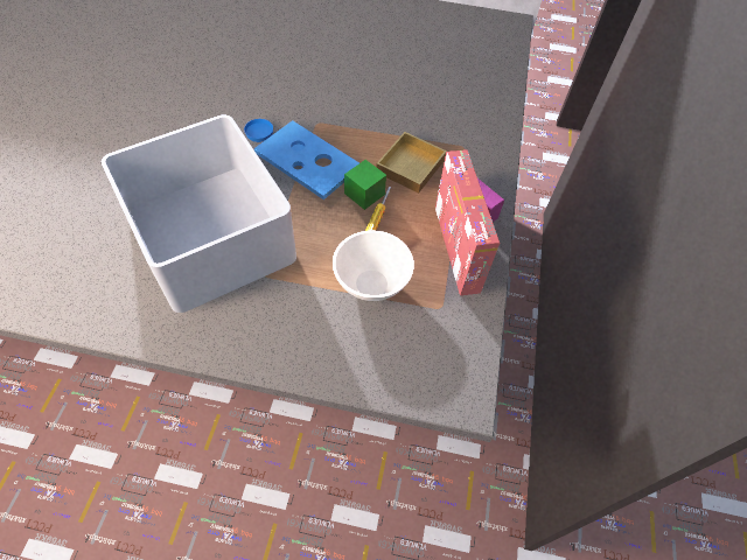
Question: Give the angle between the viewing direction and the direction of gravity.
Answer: around 33 degrees

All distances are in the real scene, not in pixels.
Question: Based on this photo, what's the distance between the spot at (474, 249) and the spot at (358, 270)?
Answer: around 0.224m

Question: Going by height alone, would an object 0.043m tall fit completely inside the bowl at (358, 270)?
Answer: yes

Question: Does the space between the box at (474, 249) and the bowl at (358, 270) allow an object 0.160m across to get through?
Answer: no

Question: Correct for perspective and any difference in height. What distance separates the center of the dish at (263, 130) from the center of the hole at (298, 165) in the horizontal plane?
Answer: around 0.138m

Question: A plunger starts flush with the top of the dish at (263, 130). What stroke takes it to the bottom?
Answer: around 0.009m

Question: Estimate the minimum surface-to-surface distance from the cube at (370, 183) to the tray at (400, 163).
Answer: around 0.030m

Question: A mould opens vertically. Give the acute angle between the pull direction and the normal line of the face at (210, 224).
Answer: around 0 degrees

